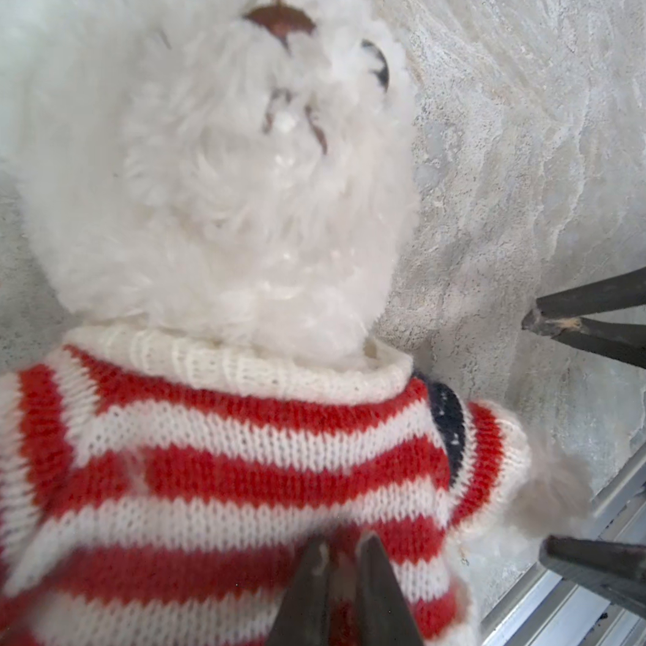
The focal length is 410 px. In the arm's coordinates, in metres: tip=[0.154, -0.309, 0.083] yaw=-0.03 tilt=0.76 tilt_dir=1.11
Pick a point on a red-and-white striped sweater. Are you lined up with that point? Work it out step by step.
Red-and-white striped sweater: at (181, 477)
Where the gripper would land if lowered vertically: (265, 498)
Offset right in the image ≈ -0.035 m
Offset up in the image ≈ 0.019 m
Image right, in the arm's axes = (cos(yaw), sin(yaw)) = (cos(-0.03), sin(-0.03)) = (1.000, -0.030)
Image up, in the arm's axes = (-sin(yaw), cos(yaw)) = (0.030, 1.000)
Move = offset right × image right + offset up × image up = -0.035 × (1.000, -0.030) + 0.019 × (0.030, 1.000) = (-0.034, 0.020) m
New position = tip + move = (0.154, -0.309) + (-0.034, 0.020) = (0.120, -0.289) m
Distance to move = √((-0.034)² + 0.020²) = 0.039 m
Lined up (within 0.02 m)? 0.039 ≥ 0.02, so no
